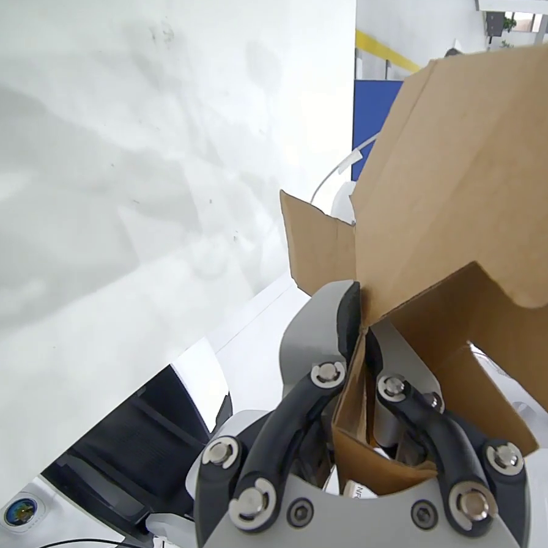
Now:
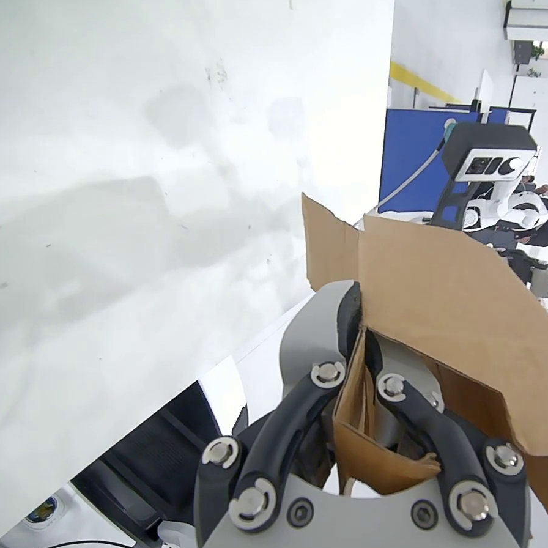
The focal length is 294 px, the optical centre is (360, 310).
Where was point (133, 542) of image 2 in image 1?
[122, 537]
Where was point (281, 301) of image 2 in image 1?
[252, 282]
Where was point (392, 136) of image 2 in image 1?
[362, 107]
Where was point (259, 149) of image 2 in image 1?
[216, 117]
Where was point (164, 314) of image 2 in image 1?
[123, 298]
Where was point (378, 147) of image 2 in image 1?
[347, 117]
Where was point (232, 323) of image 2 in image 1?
[201, 306]
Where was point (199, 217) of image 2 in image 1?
[153, 191]
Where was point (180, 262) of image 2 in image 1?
[135, 241]
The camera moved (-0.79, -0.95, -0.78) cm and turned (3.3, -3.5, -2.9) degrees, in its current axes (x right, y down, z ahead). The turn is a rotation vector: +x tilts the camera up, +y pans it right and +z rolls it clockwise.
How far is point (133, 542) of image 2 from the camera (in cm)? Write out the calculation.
Same point in image 1: (122, 537)
Lens distortion: too large to triangulate
Depth ~ 64.6 cm
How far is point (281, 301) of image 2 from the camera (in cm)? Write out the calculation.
Same point in image 1: (252, 282)
Lens distortion: small
With the camera's turn undone = (252, 282) rotated by (-3.3, 3.5, 2.9) degrees = (273, 295)
Parallax in x = 273 - 281 = -8 px, too small to triangulate
Depth ~ 42.5 cm
